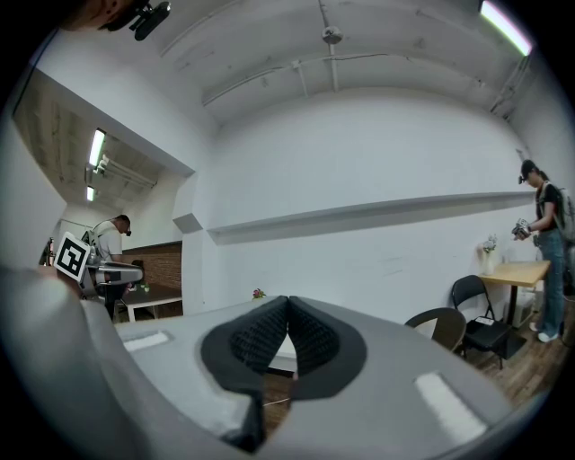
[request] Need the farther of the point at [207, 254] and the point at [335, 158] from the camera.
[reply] point at [207, 254]
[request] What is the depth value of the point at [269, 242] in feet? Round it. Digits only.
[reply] 4
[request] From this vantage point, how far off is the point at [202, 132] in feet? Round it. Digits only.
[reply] 5
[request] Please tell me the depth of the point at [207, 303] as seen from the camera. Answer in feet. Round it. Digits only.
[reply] 4
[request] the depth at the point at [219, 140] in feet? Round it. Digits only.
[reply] 5
